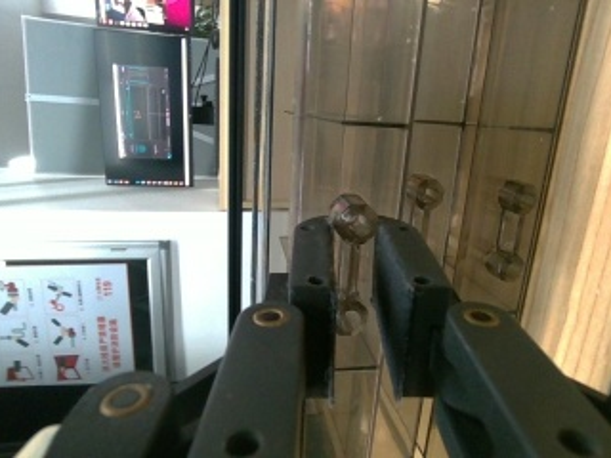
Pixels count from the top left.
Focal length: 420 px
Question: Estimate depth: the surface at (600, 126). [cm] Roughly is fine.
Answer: 13 centimeters.

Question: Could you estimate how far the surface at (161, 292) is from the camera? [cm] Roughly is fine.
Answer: 150 centimeters.

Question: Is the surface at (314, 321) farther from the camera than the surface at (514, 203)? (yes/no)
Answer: No.

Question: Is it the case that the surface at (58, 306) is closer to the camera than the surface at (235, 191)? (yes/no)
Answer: No.

